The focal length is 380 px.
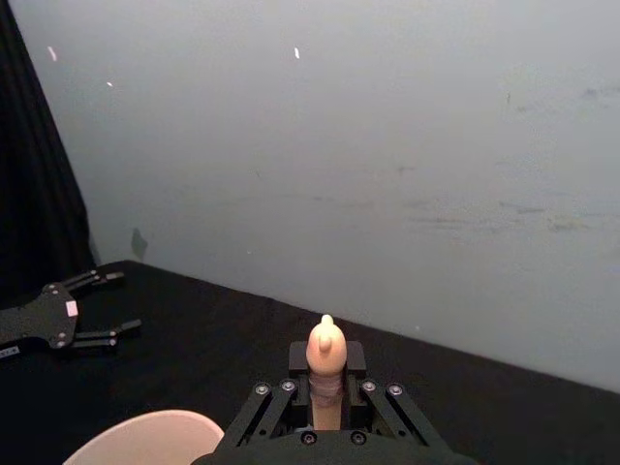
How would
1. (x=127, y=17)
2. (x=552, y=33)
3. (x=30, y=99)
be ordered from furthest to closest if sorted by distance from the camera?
(x=30, y=99), (x=127, y=17), (x=552, y=33)

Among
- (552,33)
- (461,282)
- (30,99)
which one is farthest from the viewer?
(30,99)

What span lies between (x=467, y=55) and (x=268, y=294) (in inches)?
17.36

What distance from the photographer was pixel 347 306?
545 mm

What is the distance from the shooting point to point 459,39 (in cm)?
35.7

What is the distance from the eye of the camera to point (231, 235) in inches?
25.34

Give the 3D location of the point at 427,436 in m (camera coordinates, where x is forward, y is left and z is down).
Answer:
(0.111, -0.035, 0.060)

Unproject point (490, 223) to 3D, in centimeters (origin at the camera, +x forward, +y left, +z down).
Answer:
(39.6, -19.1, -1.0)

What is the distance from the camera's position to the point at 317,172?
0.501 meters

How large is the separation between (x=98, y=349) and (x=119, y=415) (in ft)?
0.401

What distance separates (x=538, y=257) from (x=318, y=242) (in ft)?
0.881

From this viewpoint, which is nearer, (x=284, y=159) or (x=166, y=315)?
(x=284, y=159)

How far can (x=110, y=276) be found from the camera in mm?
415

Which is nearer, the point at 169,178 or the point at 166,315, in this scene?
the point at 166,315

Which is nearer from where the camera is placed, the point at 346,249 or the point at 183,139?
the point at 346,249

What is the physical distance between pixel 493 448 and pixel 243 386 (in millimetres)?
261

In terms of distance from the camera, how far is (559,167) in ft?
1.131

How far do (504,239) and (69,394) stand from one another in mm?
535

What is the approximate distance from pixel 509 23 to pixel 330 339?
338 millimetres

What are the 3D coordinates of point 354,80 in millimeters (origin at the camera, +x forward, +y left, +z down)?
(430, -52, -172)

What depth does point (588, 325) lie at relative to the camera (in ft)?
1.228

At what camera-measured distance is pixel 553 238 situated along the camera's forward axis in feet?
1.205

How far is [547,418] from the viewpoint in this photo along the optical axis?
0.351 m
